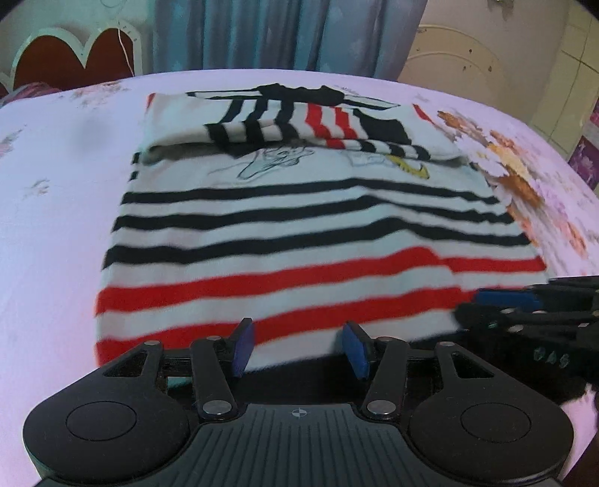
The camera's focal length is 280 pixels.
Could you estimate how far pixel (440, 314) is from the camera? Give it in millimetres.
around 173 millimetres
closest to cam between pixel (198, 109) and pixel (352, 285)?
pixel (352, 285)
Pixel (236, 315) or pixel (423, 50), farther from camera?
pixel (423, 50)
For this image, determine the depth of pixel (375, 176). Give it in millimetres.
around 276 millimetres
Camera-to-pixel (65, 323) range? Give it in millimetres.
around 131 millimetres
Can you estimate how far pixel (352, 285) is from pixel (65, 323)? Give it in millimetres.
around 195 millimetres
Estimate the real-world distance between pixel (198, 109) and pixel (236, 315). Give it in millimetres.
around 311 millimetres
